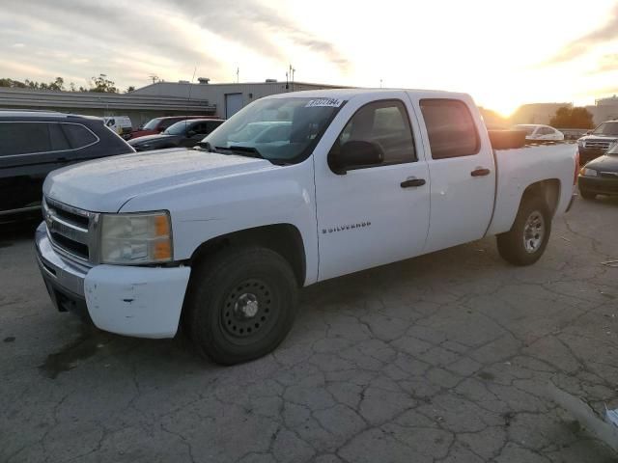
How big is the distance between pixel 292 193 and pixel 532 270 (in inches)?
138

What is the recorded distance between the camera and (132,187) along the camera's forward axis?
302 cm

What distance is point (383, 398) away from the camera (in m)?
3.09

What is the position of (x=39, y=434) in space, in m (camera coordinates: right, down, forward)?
(-1.48, 1.11, 2.73)

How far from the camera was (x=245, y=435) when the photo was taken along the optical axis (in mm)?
2734

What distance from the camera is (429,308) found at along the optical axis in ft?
14.9

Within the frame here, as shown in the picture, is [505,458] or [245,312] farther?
[245,312]

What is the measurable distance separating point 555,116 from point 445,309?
54.3m

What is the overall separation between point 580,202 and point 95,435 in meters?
10.6

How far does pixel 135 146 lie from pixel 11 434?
33.4 feet

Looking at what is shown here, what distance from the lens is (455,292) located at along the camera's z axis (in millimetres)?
4918

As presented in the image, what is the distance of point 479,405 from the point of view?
9.96 ft

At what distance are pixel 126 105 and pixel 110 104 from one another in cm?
133

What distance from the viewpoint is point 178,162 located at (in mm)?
3699

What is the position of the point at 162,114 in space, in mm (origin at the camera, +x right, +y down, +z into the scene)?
(-12057, -9669, 41062)

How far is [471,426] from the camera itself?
2.83 m

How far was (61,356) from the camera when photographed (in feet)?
11.7

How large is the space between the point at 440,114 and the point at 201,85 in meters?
42.9

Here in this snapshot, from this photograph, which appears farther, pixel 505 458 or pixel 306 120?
pixel 306 120

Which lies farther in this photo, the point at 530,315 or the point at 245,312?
the point at 530,315

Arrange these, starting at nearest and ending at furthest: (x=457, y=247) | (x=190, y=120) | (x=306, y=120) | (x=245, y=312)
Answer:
(x=245, y=312)
(x=306, y=120)
(x=457, y=247)
(x=190, y=120)

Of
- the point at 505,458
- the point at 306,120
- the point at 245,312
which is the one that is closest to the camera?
the point at 505,458

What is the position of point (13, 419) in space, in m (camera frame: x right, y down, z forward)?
(-1.70, 1.08, 2.86)
